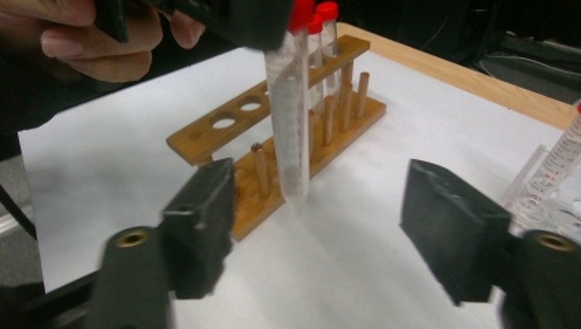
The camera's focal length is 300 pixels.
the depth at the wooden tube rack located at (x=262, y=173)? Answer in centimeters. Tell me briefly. Somewhere near 25.1 centimeters.
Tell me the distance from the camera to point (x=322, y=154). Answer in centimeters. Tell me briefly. Approximately 30.9 centimeters.
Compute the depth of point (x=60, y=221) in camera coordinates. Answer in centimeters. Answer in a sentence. Point (x=60, y=221) sits about 28.6 centimeters away.
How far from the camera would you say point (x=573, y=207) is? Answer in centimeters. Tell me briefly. 18.6 centimeters or so.
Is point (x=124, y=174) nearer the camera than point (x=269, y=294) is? no
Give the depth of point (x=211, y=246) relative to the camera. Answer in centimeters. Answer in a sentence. The depth is 7.3 centimeters.
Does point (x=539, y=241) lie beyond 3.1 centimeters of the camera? yes
